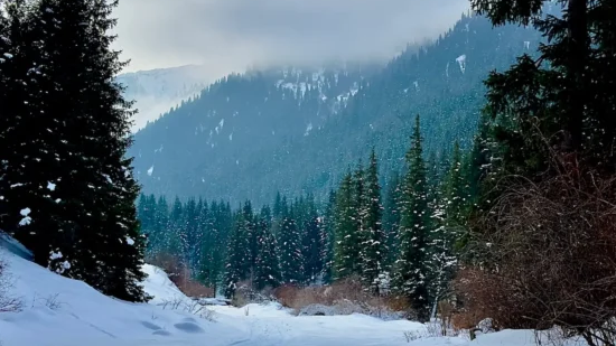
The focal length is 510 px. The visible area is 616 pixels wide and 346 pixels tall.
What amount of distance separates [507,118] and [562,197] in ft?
17.0

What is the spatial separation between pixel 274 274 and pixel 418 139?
31.8 metres

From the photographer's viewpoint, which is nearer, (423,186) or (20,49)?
(20,49)

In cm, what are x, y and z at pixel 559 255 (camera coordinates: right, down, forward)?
(264, 87, 534)

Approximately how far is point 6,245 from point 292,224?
5922cm

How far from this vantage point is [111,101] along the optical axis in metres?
21.0

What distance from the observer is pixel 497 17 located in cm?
1049

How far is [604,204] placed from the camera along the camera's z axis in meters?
5.40

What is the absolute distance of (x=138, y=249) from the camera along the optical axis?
73.3 ft

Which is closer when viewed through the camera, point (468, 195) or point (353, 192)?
point (468, 195)

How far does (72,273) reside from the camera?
17992mm

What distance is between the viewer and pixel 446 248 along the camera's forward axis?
108 feet

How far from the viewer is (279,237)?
74.6 metres

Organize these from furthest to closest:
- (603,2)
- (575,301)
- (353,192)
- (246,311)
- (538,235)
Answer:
(353,192), (246,311), (603,2), (538,235), (575,301)

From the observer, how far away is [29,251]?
17990 mm

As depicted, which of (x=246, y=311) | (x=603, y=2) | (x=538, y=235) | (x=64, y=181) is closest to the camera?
(x=538, y=235)

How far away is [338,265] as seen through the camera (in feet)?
162

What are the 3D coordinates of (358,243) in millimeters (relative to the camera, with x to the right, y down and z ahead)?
(4802, 6662, 47664)

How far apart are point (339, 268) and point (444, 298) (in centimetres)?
1802

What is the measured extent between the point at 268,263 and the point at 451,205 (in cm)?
3607

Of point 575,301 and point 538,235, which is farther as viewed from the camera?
point 538,235

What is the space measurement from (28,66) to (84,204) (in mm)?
5291

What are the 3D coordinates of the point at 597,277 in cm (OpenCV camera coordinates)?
(300, 108, 526)
